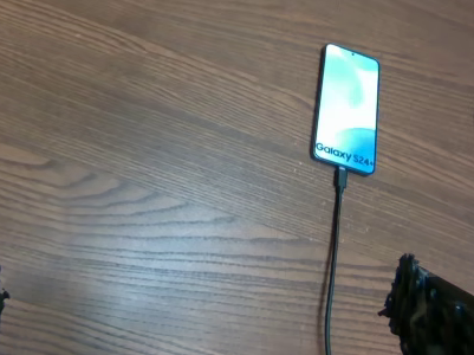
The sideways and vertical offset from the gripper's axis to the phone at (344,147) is 17.7 cm right and 11.0 cm down.
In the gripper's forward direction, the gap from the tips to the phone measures 31.3 cm.
